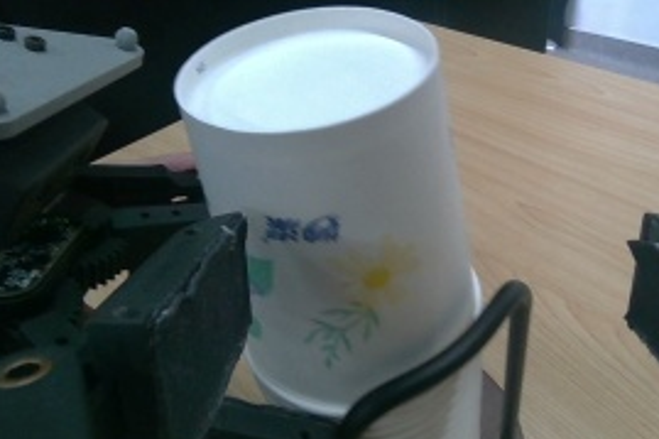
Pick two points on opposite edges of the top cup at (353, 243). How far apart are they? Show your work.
Physical size ≈ 9.3 cm
Opposite edges: (291, 12), (390, 376)
Size in the image = sqrt((390 - 291)^2 + (376 - 12)^2) = 377 px
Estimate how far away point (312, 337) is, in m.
0.120
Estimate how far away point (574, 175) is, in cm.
38.2
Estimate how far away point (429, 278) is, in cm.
12.0
